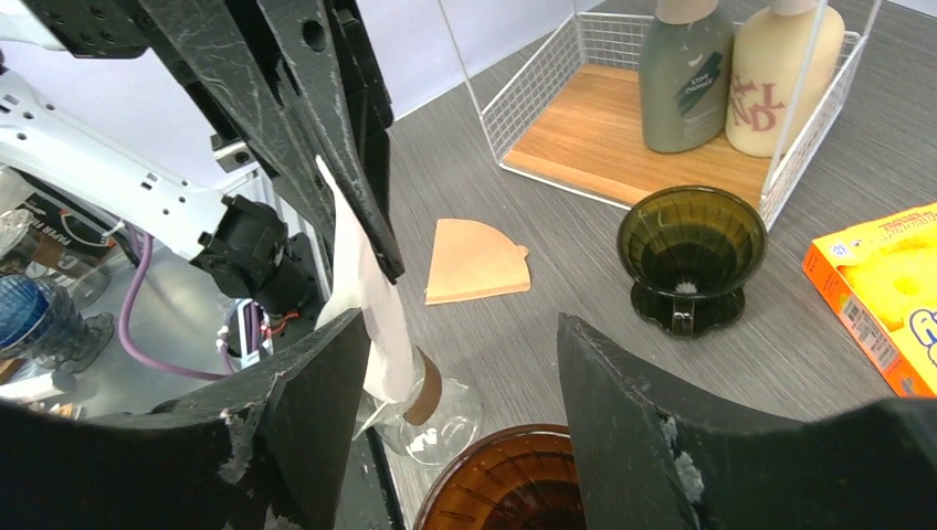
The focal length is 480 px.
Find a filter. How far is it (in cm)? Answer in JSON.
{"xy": [364, 277], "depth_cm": 15.5}
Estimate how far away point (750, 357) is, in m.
0.379
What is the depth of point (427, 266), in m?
0.547
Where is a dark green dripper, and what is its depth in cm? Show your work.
Position in the image: (690, 236)
Endpoints: (676, 187), (715, 327)
Size in pixels = sqrt((715 - 676)^2 + (327 - 187)^2) = 145 px
Real size ≈ 11.8 cm
Depth = focal length * real size / size in pixels = 480 * 11.8 / 145 = 39.1 cm
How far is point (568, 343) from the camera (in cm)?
13.0
